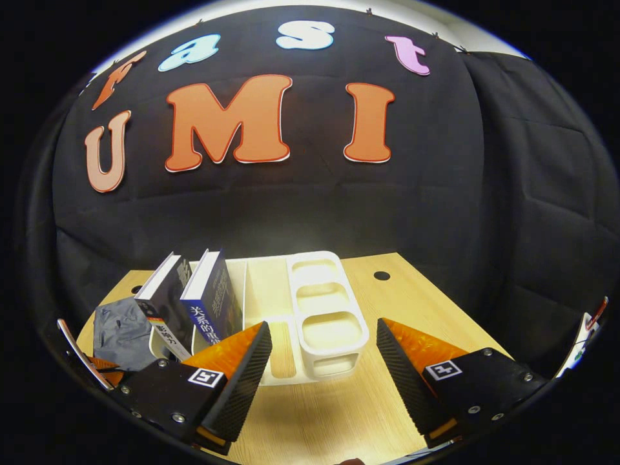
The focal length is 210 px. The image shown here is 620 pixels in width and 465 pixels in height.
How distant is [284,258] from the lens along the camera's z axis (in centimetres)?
39.4

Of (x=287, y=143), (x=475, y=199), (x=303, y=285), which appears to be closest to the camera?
(x=303, y=285)

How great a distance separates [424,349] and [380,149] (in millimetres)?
580

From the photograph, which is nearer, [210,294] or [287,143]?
[210,294]

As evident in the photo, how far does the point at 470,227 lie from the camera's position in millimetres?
722

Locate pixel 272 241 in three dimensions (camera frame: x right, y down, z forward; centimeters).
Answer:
(-11.6, 3.3, 63.9)

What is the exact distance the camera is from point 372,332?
1.281 ft

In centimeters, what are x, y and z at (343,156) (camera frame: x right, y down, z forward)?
(9.2, -23.6, 52.7)

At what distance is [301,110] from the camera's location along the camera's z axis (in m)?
0.441

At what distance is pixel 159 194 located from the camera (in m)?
0.496

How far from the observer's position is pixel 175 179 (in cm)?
48.2

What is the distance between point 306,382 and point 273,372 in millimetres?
65

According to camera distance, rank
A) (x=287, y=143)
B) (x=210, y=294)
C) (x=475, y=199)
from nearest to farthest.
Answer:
(x=210, y=294), (x=287, y=143), (x=475, y=199)

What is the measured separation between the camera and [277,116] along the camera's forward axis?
440mm

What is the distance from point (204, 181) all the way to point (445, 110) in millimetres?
811

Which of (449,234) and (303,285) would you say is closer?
(303,285)

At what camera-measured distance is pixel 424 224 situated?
68.6 centimetres

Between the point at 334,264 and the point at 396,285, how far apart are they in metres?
0.293

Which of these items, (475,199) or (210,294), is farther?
(475,199)

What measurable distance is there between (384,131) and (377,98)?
117 millimetres

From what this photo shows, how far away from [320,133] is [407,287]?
54.0 centimetres

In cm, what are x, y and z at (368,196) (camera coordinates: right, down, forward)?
(17.7, -12.7, 60.2)

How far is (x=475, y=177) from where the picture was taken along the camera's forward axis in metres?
0.605
